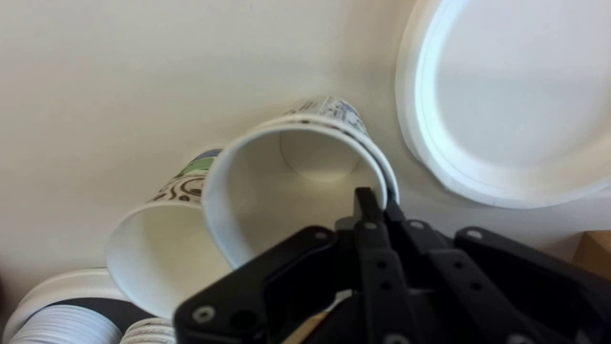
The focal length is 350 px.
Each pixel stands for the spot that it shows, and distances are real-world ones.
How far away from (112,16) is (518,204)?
34.2 cm

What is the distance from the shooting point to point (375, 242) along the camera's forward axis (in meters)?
0.114

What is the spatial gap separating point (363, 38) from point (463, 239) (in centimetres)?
17.7

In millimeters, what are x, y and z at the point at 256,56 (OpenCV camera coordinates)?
(-38, -85, 256)

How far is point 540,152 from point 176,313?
30.7 cm

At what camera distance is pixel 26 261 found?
339 mm

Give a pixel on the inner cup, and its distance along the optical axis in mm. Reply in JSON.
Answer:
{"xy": [268, 191], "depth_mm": 219}

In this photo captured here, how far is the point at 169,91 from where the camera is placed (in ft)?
0.874

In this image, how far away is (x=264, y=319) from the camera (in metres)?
0.087

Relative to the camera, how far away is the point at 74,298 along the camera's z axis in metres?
0.332

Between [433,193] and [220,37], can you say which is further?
[433,193]

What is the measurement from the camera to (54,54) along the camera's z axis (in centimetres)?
25.5

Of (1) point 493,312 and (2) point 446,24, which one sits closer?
(1) point 493,312

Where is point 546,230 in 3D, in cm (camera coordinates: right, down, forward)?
(22.3, 5.3, 32.7)

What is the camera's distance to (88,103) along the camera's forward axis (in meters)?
0.271

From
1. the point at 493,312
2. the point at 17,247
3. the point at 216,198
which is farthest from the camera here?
the point at 17,247

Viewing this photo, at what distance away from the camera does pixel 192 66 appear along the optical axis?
0.258m

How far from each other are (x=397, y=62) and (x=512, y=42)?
8.2 centimetres
